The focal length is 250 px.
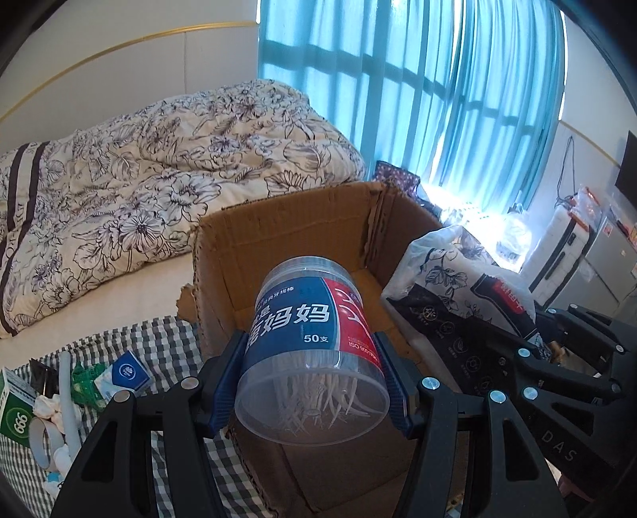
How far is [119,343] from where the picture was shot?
257mm

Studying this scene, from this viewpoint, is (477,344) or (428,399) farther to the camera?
(477,344)

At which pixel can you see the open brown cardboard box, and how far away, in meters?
[287,227], 0.255 meters

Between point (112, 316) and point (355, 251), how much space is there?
39.6cm

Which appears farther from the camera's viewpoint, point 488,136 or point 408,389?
point 488,136

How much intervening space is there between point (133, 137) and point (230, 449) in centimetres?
73.2

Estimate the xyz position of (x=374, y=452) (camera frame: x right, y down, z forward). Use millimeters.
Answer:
(68, 183, 196)

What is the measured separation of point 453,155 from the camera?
168.8 centimetres

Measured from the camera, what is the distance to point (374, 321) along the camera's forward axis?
0.31 metres

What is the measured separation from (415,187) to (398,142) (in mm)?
386

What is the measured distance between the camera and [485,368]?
0.341ft

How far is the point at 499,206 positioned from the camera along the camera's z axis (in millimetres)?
1474

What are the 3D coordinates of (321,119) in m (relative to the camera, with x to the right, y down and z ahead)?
(0.033, -0.403, 0.554)

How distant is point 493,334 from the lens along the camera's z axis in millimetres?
101

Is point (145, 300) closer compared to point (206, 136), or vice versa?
point (145, 300)

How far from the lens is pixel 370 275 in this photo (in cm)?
35.8

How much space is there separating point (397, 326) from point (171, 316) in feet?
0.95

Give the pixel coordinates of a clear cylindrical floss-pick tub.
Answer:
(313, 351)

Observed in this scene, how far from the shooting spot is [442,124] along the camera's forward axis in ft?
5.12
